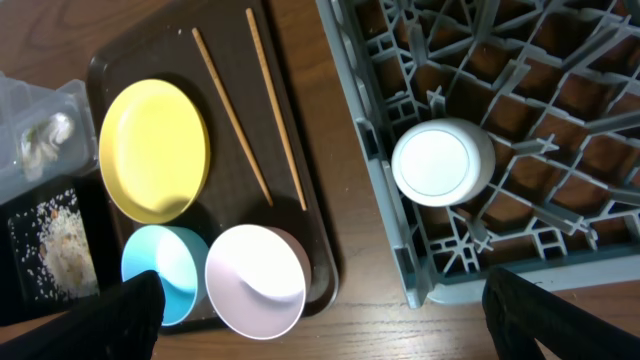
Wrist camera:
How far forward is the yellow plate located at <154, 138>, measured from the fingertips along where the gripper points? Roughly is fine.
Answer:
34cm
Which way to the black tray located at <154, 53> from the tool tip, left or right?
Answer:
Left
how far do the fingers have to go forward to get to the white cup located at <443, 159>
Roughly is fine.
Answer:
12cm
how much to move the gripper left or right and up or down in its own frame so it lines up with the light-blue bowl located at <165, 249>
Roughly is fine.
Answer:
20cm left and 19cm down
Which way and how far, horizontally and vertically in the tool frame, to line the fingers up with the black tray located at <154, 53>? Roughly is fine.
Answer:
22cm left and 4cm up
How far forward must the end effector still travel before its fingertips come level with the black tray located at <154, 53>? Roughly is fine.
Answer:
38cm
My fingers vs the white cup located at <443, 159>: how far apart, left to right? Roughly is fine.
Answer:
8cm right
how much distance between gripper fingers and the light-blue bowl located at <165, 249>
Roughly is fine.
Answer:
38cm
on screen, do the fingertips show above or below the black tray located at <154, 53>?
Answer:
Below
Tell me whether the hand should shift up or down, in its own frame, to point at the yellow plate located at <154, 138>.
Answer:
Down
